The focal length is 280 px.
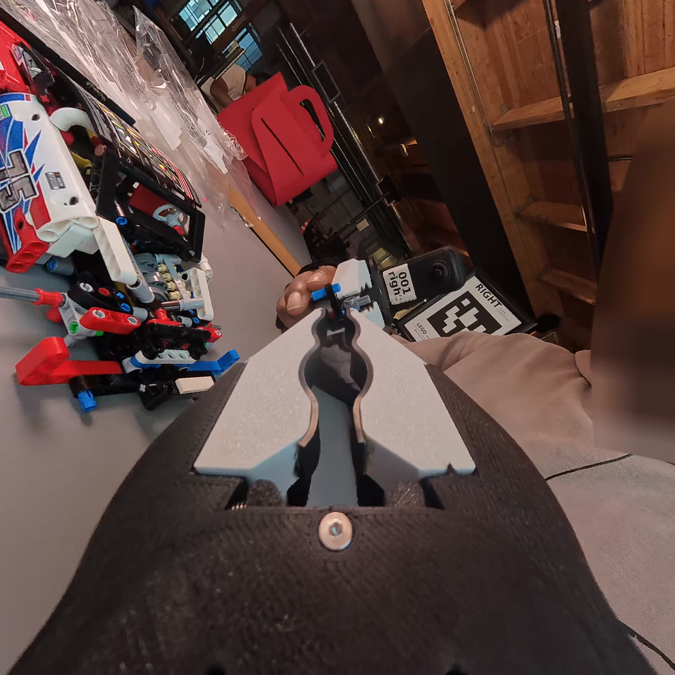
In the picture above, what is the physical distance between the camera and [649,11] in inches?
75.54

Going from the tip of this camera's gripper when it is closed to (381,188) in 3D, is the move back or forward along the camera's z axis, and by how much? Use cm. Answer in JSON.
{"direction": "forward", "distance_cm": 458.7}

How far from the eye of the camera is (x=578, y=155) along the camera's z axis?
98.69 inches

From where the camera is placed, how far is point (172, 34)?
112.93 inches

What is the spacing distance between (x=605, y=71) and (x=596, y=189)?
888mm

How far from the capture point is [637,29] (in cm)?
202.0

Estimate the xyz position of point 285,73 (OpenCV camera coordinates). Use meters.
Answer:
(-0.802, -4.108, 4.409)

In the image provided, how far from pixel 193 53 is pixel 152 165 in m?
3.688

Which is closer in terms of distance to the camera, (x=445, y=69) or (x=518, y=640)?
(x=518, y=640)

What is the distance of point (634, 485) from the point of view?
8.72 inches

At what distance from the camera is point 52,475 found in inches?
4.15

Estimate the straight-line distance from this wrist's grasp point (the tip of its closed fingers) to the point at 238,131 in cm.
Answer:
95.4

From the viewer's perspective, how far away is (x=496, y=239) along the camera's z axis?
415.6cm

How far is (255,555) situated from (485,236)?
196.84 inches

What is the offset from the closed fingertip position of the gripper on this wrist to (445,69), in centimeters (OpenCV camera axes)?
(119.6, -295.1, 298.1)

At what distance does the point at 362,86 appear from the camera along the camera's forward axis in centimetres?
427.2

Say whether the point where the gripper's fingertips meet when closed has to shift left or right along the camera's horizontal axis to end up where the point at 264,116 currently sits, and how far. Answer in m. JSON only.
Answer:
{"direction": "left", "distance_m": 0.212}

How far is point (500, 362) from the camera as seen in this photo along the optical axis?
1.243 feet

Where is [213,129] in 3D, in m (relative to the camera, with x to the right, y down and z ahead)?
(-0.212, -0.358, 0.487)

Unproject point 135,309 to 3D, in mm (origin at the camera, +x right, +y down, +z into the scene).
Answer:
(-109, -15, 153)

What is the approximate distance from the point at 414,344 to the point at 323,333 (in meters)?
0.413

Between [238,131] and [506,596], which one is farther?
[238,131]

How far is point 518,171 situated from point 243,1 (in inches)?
171.56

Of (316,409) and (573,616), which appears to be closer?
(573,616)

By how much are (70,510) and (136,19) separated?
62.6 cm

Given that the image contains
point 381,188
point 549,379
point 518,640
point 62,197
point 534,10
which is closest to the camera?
point 518,640

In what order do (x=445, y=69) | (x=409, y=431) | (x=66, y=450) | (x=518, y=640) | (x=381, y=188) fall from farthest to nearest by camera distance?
(x=381, y=188) → (x=445, y=69) → (x=66, y=450) → (x=409, y=431) → (x=518, y=640)
